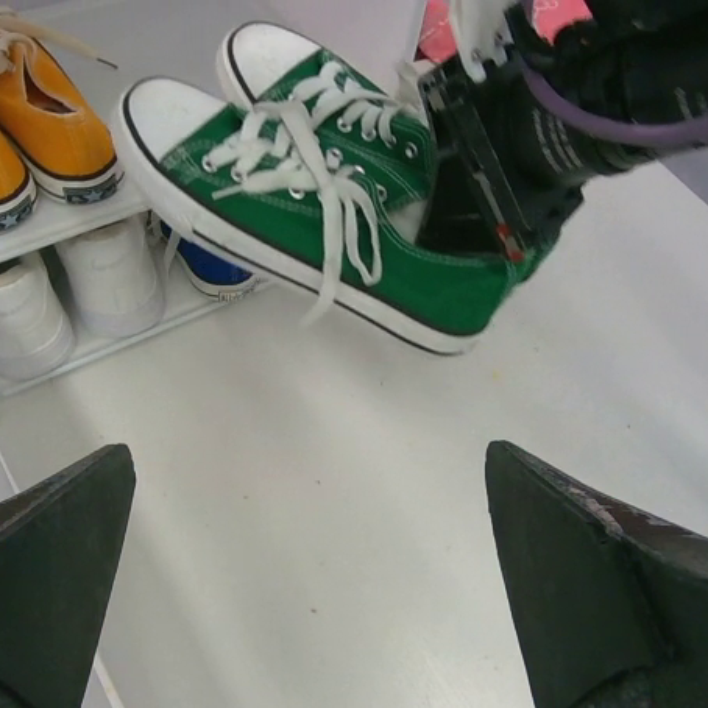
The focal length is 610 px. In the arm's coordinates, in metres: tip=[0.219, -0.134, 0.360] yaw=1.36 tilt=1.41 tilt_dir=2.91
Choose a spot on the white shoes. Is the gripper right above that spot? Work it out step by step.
White shoes: at (22, 322)
Spot straight below the gripper: (266, 637)
Gap right in the image ≈ -0.194 m
Gap up in the image ≈ 0.210 m
Image right, in the arm's axes = (cos(yaw), sin(yaw)) = (cos(1.36), sin(1.36)) = (0.209, 0.978)
Image up, in the arm's axes = (-sin(yaw), cos(yaw)) = (-0.978, 0.209)
Move = gap right · image right + gap up · image up = -0.194 · (0.209, 0.978) + 0.210 · (-0.978, 0.209) = (-0.246, -0.146) m
Target = tip + move = (0.219, -0.134) + (-0.246, -0.146) = (-0.027, -0.280) m
Distance to move = √((-0.246)² + (-0.146)²) = 0.286 m
Lined up (within 0.02 m)? 0.286 ≥ 0.02, so no
